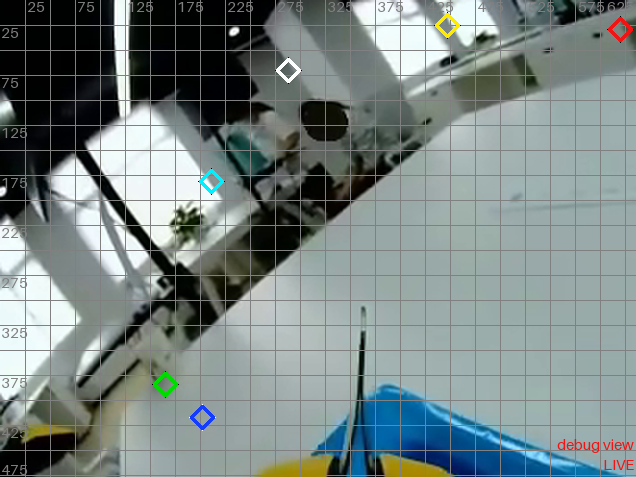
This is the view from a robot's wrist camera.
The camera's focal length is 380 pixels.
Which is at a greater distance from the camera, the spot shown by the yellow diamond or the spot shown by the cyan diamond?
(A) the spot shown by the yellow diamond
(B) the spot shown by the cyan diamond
(A) the spot shown by the yellow diamond
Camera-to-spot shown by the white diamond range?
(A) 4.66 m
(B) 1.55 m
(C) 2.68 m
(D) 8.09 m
(A) 4.66 m
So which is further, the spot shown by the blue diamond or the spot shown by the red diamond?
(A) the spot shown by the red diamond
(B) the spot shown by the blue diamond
(A) the spot shown by the red diamond
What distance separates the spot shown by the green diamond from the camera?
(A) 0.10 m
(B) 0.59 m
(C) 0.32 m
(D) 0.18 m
(B) 0.59 m
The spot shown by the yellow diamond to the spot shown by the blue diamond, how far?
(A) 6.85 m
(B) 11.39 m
(A) 6.85 m
